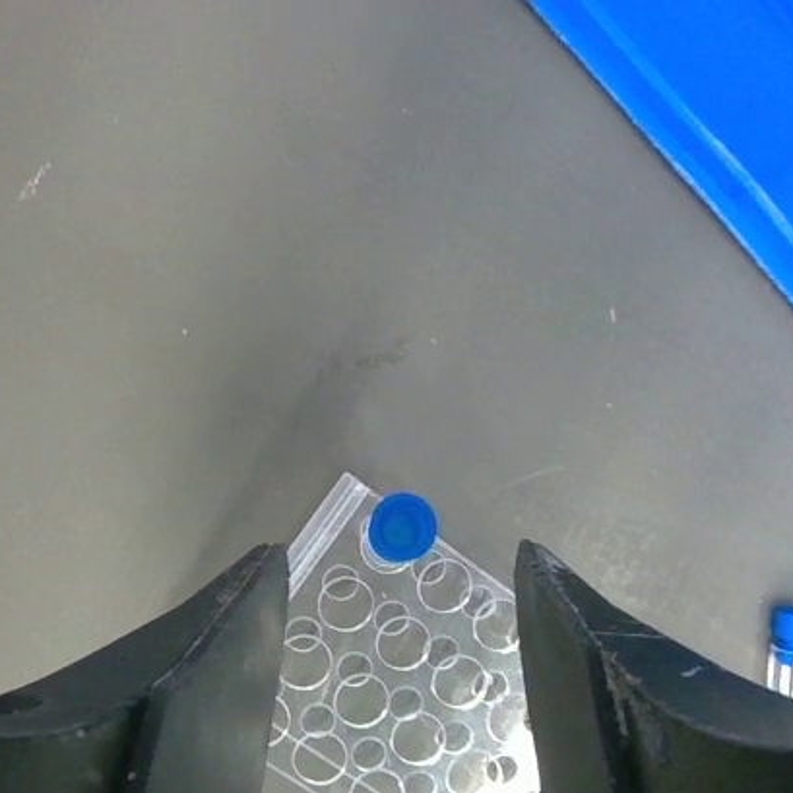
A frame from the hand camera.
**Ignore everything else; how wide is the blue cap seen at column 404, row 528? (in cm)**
Maybe 1.3 cm.

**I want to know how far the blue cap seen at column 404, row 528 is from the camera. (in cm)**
The blue cap seen at column 404, row 528 sits about 14.3 cm away.

